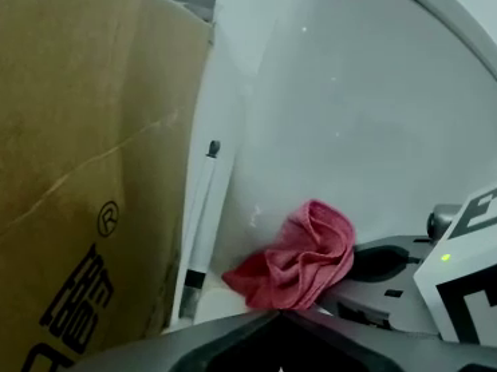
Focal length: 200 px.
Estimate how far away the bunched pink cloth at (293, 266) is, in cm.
17.0
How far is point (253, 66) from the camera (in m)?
0.27
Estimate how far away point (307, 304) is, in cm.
13.7
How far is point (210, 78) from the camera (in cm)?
28.0
